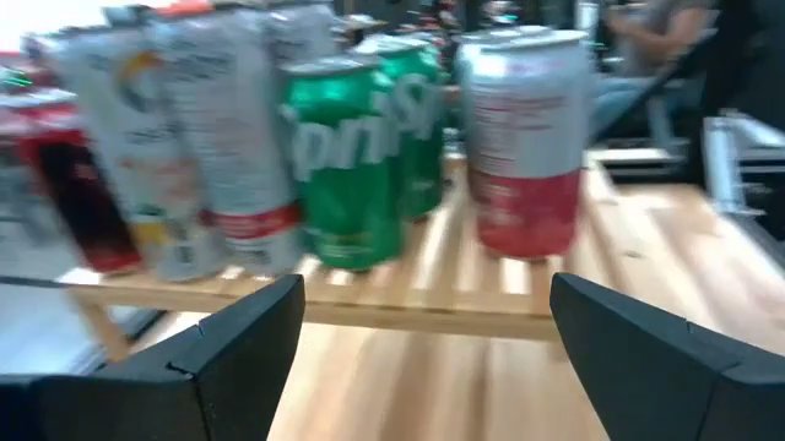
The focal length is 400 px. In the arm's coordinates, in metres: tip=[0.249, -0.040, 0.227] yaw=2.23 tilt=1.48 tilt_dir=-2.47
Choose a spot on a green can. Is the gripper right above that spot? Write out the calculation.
Green can: pixel (336, 109)
Spot straight below the gripper: below the image
Offset right in the image ≈ -0.038 m
Offset up in the image ≈ 0.116 m
Image right, in the arm's axes = (cos(yaw), sin(yaw)) = (cos(2.23), sin(2.23)) = (-0.612, 0.790)
Image up, in the arm's axes = (-sin(yaw), cos(yaw)) = (-0.790, -0.612)
Move = offset right × image right + offset up × image up = -0.038 × (-0.612, 0.790) + 0.116 × (-0.790, -0.612) = (-0.068, -0.101) m
New position = tip + move = (0.249, -0.040) + (-0.068, -0.101) = (0.181, -0.141) m
Distance to move = √((-0.068)² + (-0.101)²) = 0.122 m
Lined up (within 0.02 m)? 0.122 ≥ 0.02, so no
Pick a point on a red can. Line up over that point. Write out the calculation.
Red can: pixel (50, 140)
Spot straight below the gripper: below the image
Offset right in the image ≈ -0.213 m
Offset up in the image ≈ 0.141 m
Image right, in the arm's axes = (cos(yaw), sin(yaw)) = (cos(2.23), sin(2.23)) = (-0.612, 0.790)
Image up, in the arm's axes = (-sin(yaw), cos(yaw)) = (-0.790, -0.612)
Move = offset right × image right + offset up × image up = -0.213 × (-0.612, 0.790) + 0.141 × (-0.790, -0.612) = (0.019, -0.255) m
New position = tip + move = (0.249, -0.040) + (0.019, -0.255) = (0.268, -0.295) m
Distance to move = √(0.019² + (-0.255)²) = 0.256 m
Already lined up (within 0.02 m)? 0.256 ≥ 0.02, so no
